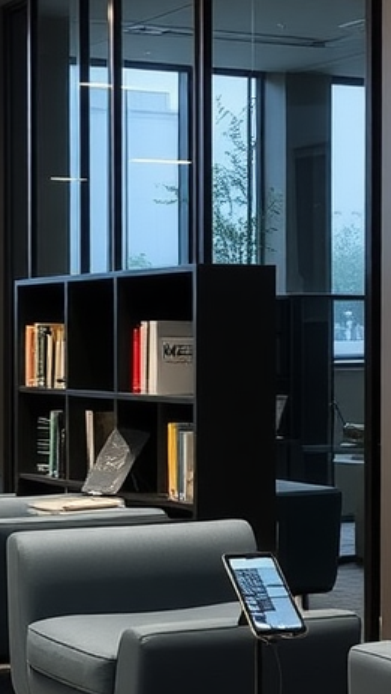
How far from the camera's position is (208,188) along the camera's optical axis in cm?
738

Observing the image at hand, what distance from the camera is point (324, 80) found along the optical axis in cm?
642

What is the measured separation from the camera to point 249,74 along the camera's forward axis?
6.98 meters

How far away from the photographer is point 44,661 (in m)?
5.09

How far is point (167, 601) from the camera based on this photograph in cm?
551

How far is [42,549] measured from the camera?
17.7 ft

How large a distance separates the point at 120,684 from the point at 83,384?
3.20 metres

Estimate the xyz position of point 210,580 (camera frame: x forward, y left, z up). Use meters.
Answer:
(5.57, -0.05, -0.76)

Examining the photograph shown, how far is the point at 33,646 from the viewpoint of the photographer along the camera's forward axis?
519 cm

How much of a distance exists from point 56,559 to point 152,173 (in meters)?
2.95

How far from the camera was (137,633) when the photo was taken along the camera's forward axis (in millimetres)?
4624

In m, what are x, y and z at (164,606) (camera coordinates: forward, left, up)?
(5.51, 0.10, -0.84)

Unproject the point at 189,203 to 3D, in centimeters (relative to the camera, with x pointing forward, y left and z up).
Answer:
(755, 2, 62)

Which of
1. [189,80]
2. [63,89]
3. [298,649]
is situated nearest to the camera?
[298,649]

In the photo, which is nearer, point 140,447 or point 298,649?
point 298,649

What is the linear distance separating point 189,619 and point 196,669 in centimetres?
23

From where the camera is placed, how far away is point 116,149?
832 cm

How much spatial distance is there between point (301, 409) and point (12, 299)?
3.75m

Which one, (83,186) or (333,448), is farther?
(83,186)

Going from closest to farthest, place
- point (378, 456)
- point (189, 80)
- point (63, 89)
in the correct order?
point (378, 456) → point (189, 80) → point (63, 89)

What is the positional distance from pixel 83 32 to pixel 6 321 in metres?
1.99

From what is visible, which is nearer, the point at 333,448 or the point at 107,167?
the point at 333,448

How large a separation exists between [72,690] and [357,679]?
1681 mm
